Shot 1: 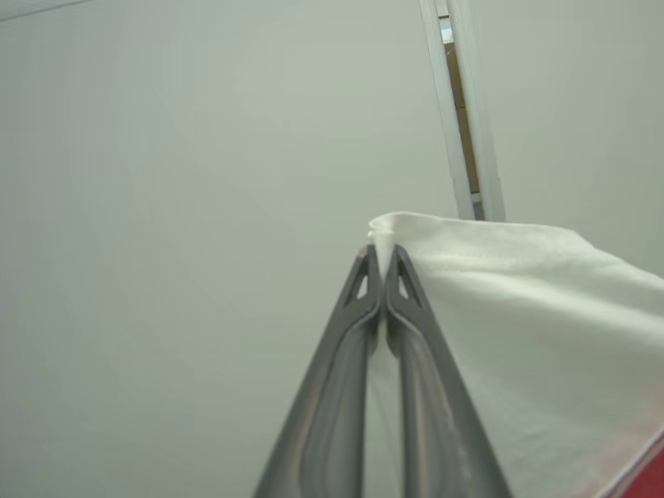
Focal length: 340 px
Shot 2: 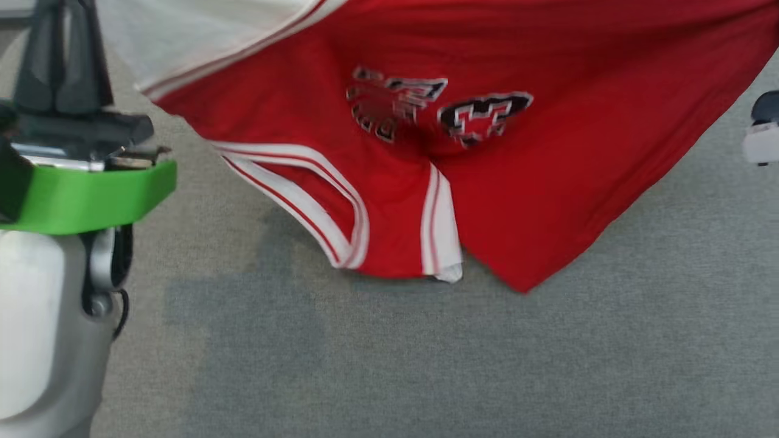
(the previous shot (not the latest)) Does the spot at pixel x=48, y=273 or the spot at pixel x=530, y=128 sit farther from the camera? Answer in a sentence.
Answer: Looking at the spot at pixel x=48, y=273 and the spot at pixel x=530, y=128, the one further back is the spot at pixel x=48, y=273.
